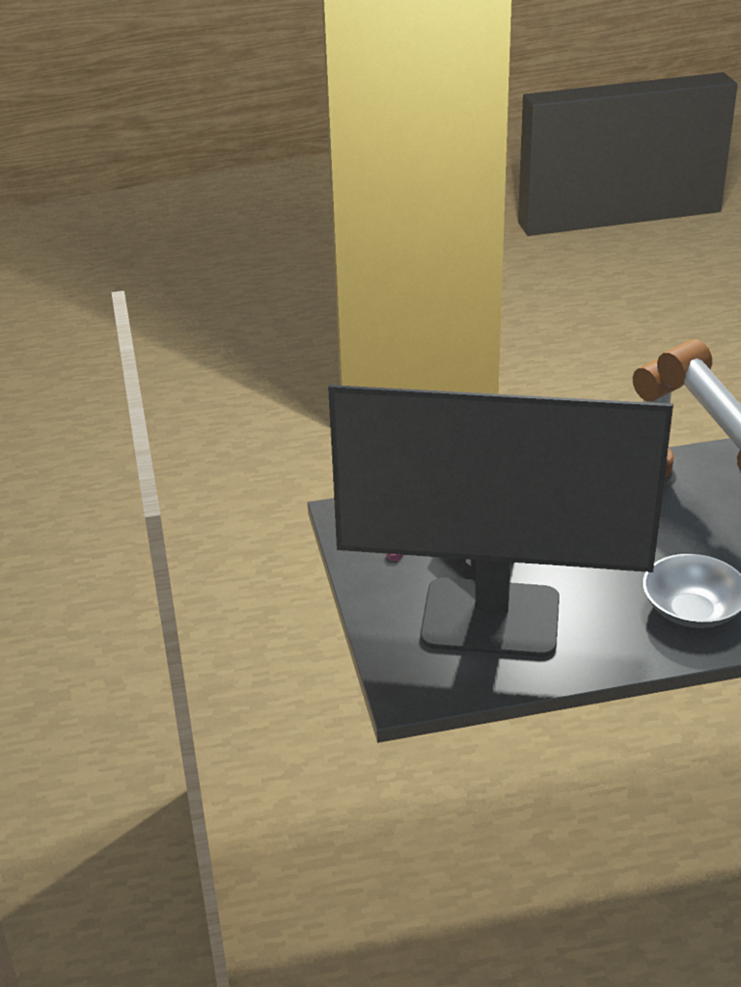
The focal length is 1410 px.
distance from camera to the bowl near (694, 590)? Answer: Approx. 2.37 m
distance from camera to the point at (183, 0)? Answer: Approx. 5.12 m
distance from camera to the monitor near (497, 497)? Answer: Approx. 2.18 m
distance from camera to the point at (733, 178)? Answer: Approx. 5.36 m
